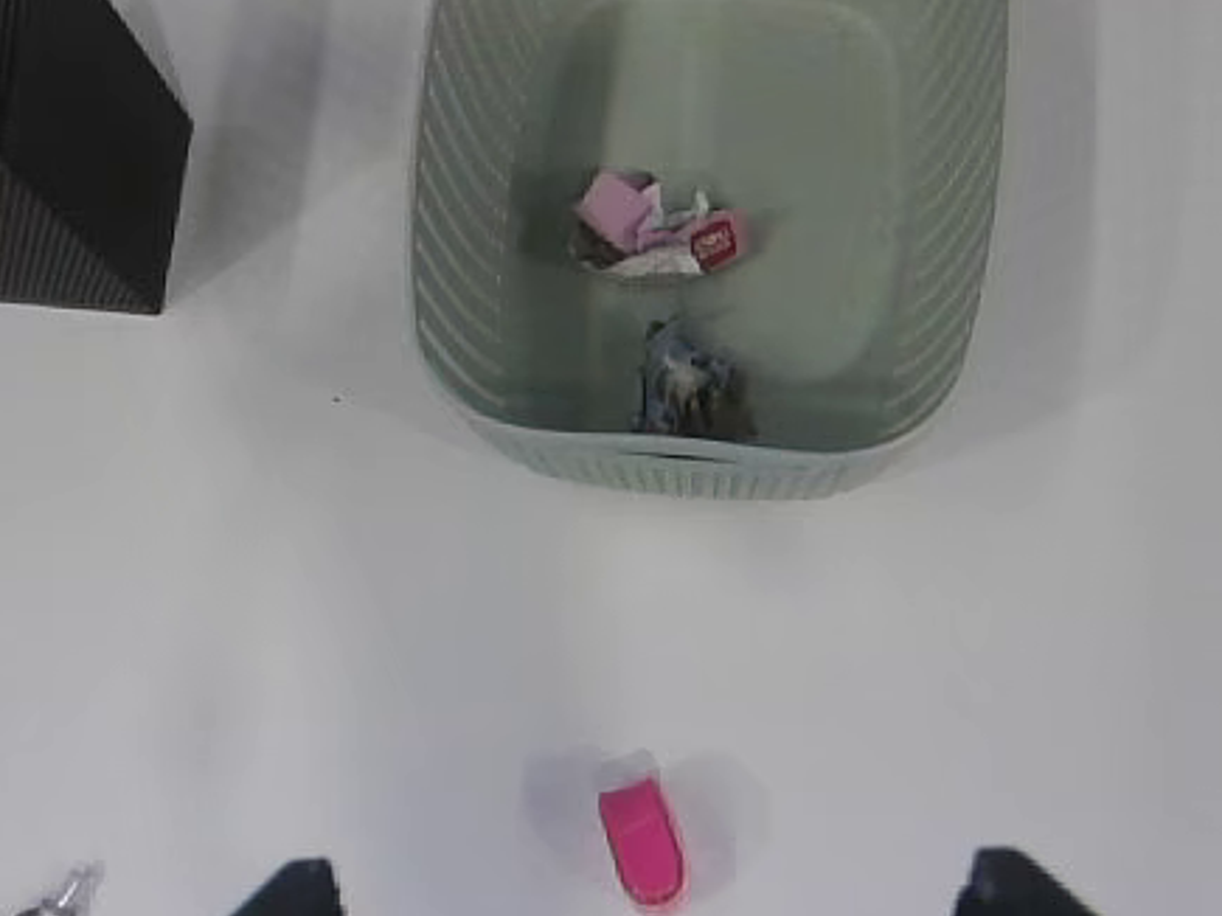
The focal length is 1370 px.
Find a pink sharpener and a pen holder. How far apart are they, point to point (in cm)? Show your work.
Pink sharpener: at (636, 813), depth: about 39.5 cm
Pen holder: at (57, 116), depth: about 38.4 cm
Offset in the image plane: about 25.2 cm
Depth offset = 39.5 - 38.4 = 1.1 cm
Straight-line distance = sqrt(offset in the image plane^2 + depth offset^2) = sqrt(25.2^2 + 1.1^2) = 25.2 cm
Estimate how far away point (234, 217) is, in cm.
46.9
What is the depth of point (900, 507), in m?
0.44
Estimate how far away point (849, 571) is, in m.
0.43
